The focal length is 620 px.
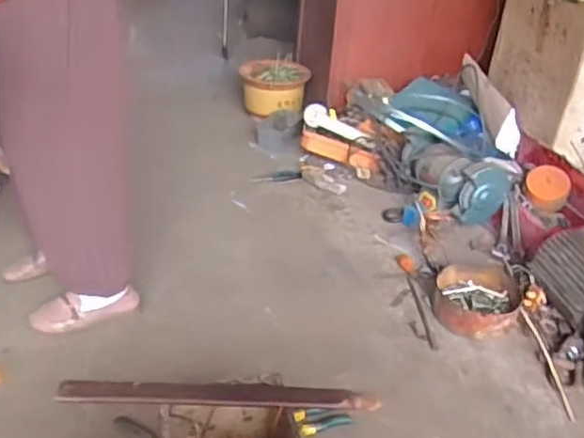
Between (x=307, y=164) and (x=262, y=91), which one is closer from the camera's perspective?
(x=307, y=164)

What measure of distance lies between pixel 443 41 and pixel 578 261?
1.05 m

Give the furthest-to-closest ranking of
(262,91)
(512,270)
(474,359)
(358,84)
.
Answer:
(262,91) > (358,84) > (512,270) > (474,359)

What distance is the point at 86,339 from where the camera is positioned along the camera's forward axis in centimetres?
130.2

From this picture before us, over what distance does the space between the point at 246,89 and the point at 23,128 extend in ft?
4.25

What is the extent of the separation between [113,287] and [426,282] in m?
0.77

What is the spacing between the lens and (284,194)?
6.391ft

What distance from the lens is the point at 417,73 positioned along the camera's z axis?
2.24m

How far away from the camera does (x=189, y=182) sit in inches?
75.48

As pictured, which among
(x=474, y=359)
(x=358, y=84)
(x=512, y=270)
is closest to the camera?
(x=474, y=359)

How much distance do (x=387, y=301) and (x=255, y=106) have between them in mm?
1118

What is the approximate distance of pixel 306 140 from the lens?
2.12 m

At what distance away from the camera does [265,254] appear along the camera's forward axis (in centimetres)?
167.6

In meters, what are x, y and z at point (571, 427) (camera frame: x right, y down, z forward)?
(0.547, 0.408, 1.217)

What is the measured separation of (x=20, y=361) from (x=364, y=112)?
1318 mm

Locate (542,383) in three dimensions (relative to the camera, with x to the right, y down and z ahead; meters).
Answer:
(0.528, 0.346, 1.312)

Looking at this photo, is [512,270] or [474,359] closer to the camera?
[474,359]

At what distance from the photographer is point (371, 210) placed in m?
1.93

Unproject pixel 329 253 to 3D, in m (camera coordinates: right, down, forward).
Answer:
(0.104, 0.095, 1.718)

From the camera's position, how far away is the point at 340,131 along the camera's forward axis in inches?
82.14

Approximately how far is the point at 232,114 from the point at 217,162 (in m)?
0.55

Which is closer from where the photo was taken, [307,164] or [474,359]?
[474,359]

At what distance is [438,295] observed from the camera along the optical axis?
1.47 m
